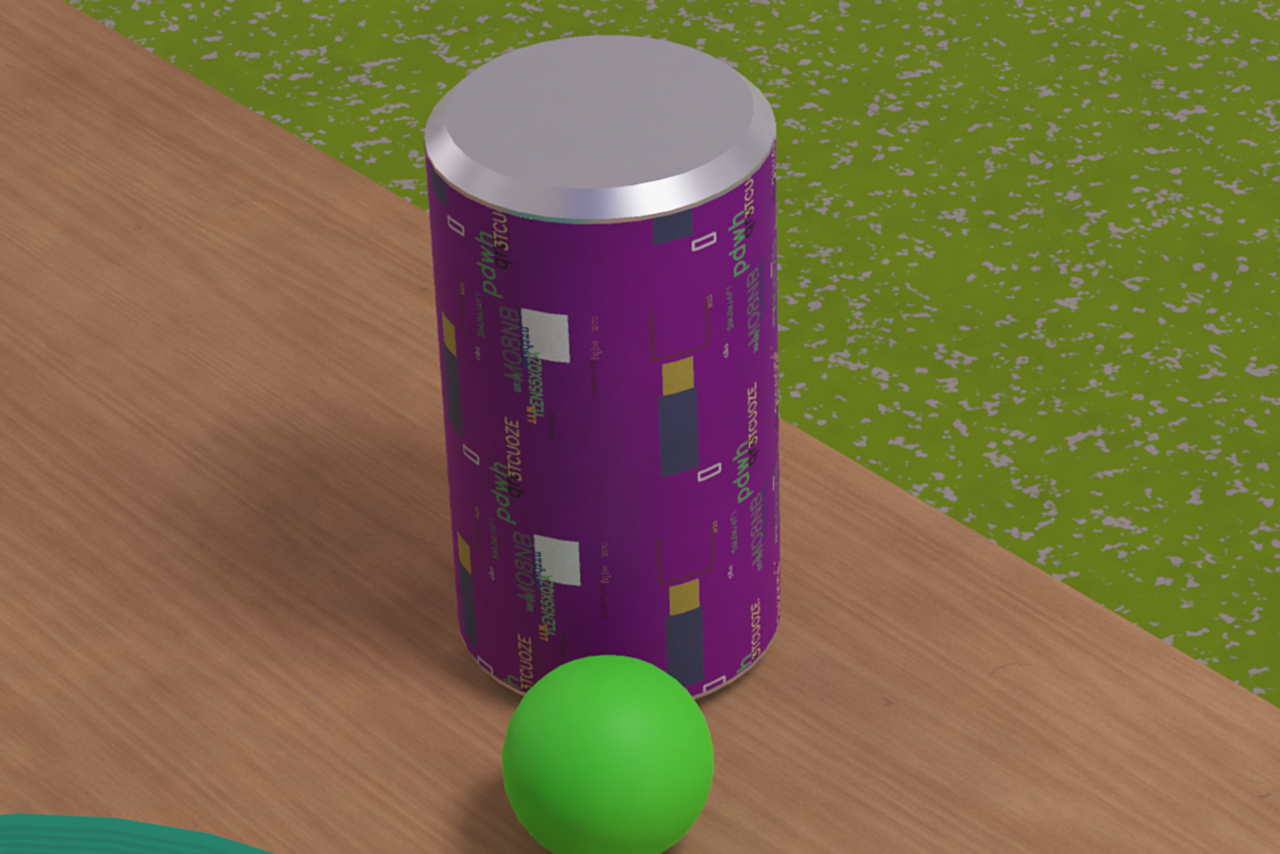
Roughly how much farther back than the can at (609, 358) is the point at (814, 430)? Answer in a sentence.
Behind the can at (609, 358), at a greater camera distance, sits the point at (814, 430), by 159.7 cm.
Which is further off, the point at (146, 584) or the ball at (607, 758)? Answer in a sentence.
Depth comparison of the point at (146, 584) and the ball at (607, 758): the farther is the point at (146, 584).
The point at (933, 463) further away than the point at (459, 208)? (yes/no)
Yes.
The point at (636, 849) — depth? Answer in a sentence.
Looking through the camera, the point at (636, 849) is about 69.8 cm away.
